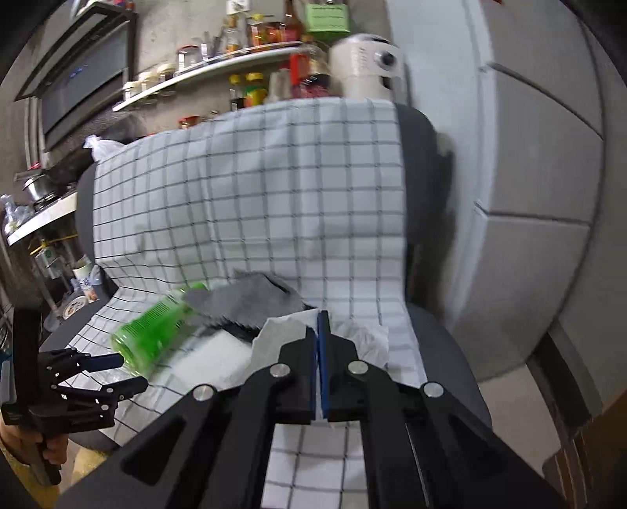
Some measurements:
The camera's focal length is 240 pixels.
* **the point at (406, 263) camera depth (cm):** 40
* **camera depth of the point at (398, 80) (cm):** 45
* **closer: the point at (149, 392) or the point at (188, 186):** point at (149, 392)
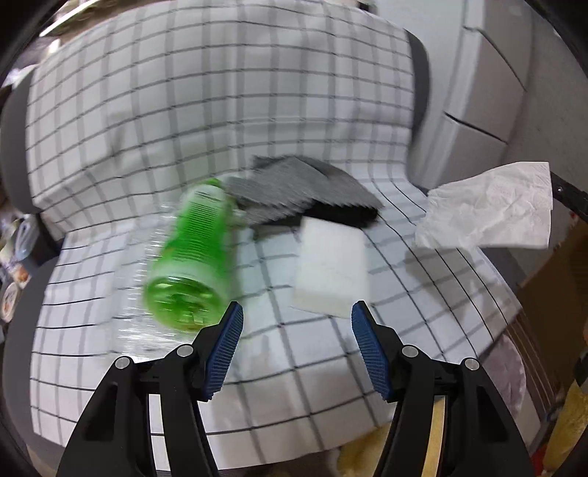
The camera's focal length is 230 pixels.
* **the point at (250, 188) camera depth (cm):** 24
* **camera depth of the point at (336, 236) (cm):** 27
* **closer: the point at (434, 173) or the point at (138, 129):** point at (138, 129)
